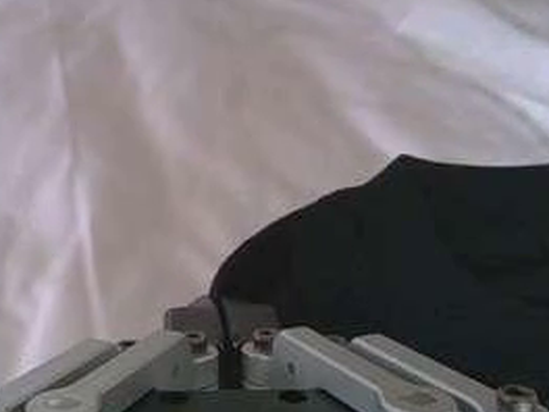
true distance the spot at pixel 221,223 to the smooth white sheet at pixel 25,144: 23 centimeters
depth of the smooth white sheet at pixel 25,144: 83 centimeters
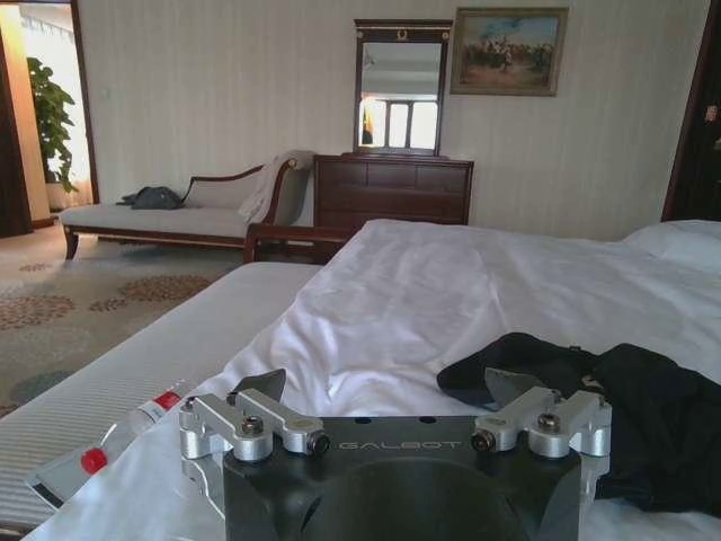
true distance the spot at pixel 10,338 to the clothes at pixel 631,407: 249 centimeters
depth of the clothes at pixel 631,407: 45 centimeters
